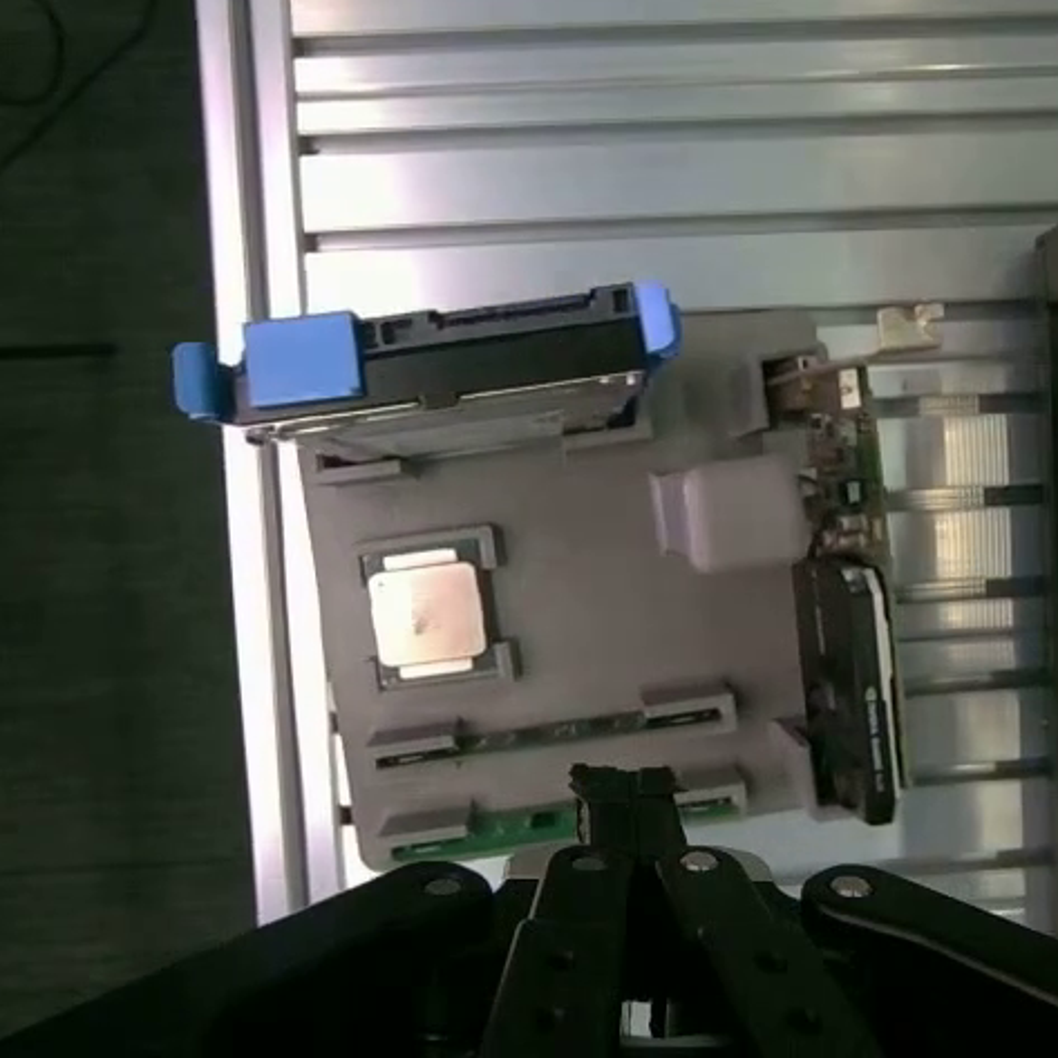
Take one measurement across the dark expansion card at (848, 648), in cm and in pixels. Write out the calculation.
Physical span ≈ 15.8 cm
Edge pixels: (816, 357), (867, 820)
Apparent span = √((867 - 816)² + (820 - 357)²) = 466 px
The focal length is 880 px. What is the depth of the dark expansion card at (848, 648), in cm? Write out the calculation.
Distance from the camera = focal length · physical span / apparent span = 880 · 15.8 / 466 = 29.8 cm
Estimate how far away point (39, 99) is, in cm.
118.5
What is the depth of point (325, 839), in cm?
37.1
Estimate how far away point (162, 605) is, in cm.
120.1
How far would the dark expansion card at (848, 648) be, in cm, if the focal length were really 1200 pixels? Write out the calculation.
Distance from the camera = focal length · physical span / apparent span = 1200 · 15.8 / 466 = 40.7 cm
